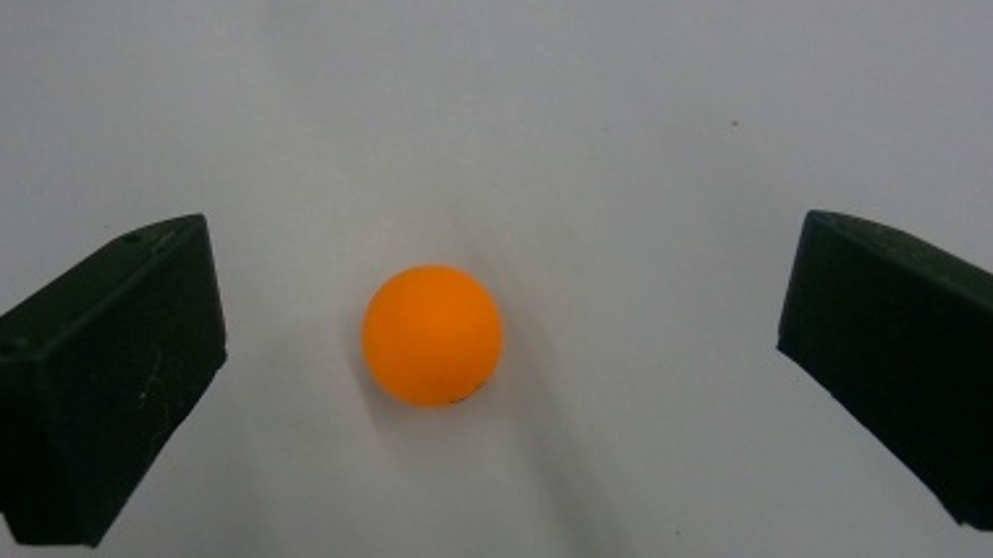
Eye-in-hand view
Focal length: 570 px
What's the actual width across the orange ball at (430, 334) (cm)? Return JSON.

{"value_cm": 3.8}

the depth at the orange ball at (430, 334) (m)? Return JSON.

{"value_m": 0.150}

